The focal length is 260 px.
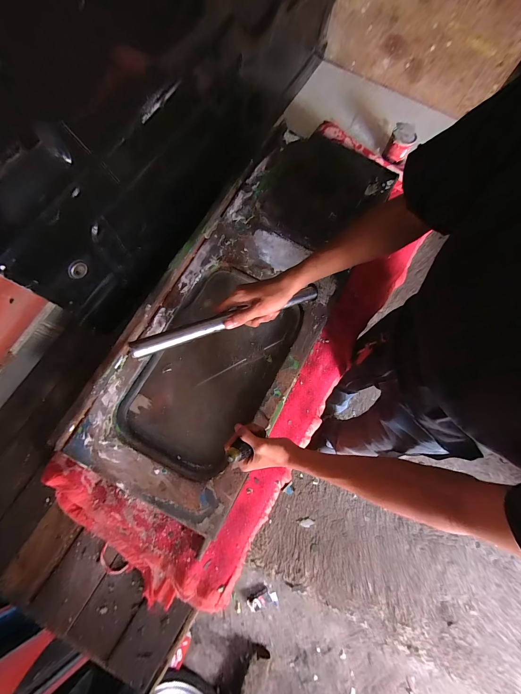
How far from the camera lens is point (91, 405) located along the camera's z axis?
545 millimetres

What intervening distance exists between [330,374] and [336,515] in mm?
881

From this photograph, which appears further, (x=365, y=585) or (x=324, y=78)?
(x=365, y=585)

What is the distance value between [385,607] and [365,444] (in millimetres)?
937

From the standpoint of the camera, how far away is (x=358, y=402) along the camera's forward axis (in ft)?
4.246

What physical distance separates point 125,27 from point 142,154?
22.2 centimetres

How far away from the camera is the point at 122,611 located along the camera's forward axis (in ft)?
1.775

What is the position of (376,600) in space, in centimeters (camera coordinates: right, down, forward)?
(48.7, 106.7, 110.3)

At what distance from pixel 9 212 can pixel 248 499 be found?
64.3 centimetres

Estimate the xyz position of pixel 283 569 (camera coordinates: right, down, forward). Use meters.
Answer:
(0.098, 0.954, 1.126)

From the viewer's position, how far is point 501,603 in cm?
112.8

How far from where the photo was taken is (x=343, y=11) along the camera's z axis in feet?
2.565

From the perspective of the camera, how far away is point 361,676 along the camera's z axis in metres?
1.124

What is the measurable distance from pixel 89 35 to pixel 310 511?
158.3cm

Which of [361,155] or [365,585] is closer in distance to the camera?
[361,155]

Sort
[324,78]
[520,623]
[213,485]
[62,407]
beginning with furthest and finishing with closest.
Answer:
[520,623], [324,78], [62,407], [213,485]

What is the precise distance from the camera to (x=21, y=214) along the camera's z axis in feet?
1.151

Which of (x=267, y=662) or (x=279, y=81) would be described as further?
(x=267, y=662)

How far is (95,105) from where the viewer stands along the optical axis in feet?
2.197

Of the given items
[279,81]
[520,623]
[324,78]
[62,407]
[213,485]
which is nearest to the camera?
[213,485]

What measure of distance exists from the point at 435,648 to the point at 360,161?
184.5 centimetres

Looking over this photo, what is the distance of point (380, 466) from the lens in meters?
0.405

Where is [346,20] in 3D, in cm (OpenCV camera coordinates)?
(26.1, -99.2, 79.6)
